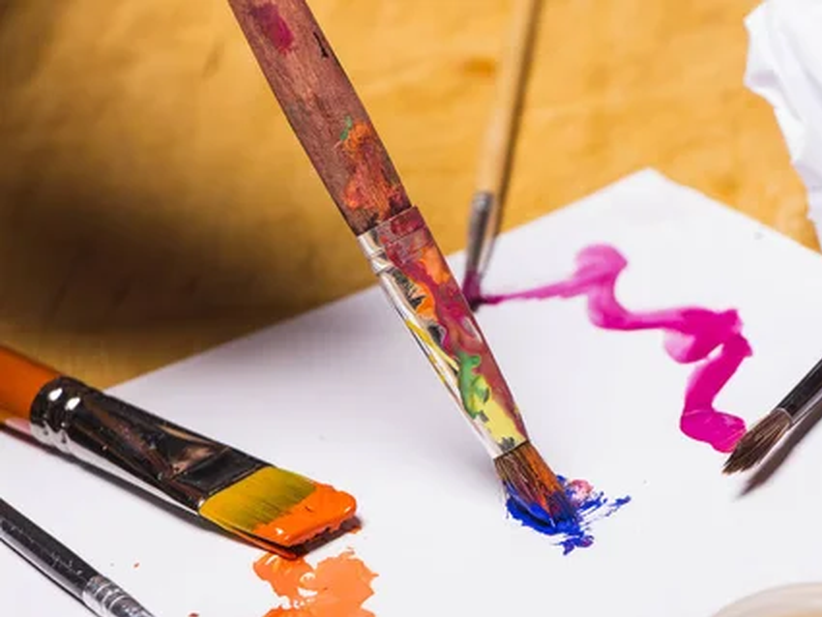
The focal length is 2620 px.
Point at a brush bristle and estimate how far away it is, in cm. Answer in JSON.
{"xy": [279, 509], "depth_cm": 45.4}
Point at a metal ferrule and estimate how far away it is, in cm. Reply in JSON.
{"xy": [403, 293], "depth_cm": 44.8}
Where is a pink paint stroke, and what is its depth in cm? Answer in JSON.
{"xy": [679, 339], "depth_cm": 49.2}
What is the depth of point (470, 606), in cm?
43.0
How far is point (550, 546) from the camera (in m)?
0.44
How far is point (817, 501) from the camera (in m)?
0.43
